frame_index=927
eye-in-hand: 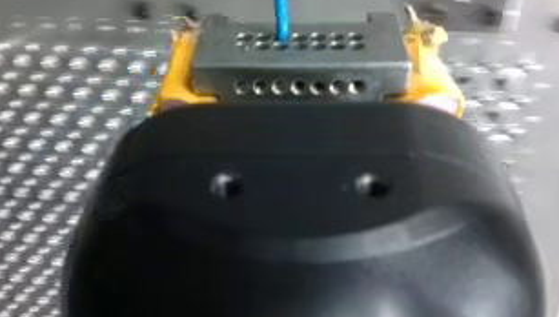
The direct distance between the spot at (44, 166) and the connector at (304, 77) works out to 31.2 centimetres.
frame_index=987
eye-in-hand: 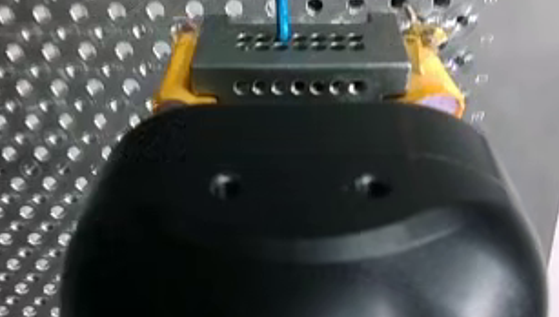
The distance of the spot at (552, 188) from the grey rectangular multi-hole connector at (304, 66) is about 23.4 centimetres.
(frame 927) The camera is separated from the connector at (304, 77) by 14.1 centimetres.
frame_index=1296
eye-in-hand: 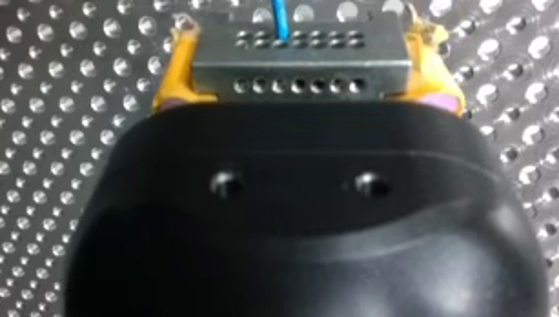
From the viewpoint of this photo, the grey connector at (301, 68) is 12.0 centimetres away.
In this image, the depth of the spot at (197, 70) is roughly 12.1 centimetres.
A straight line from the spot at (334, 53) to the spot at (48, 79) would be 22.9 centimetres long.
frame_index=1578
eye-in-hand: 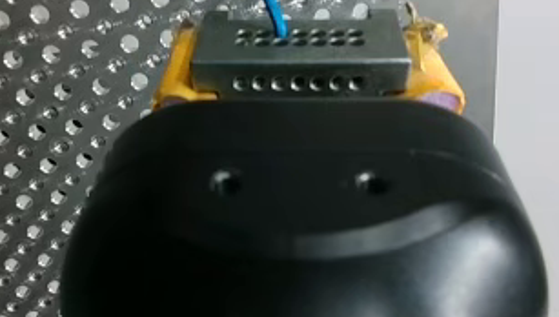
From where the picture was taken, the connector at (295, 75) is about 12.6 centimetres away.
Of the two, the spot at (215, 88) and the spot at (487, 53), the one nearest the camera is the spot at (215, 88).
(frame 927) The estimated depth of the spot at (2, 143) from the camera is 39.4 centimetres.
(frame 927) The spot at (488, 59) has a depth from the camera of 31.1 centimetres.
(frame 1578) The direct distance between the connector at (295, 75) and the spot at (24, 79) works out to 21.2 centimetres.
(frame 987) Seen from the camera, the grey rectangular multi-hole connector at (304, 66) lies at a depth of 11.8 centimetres.
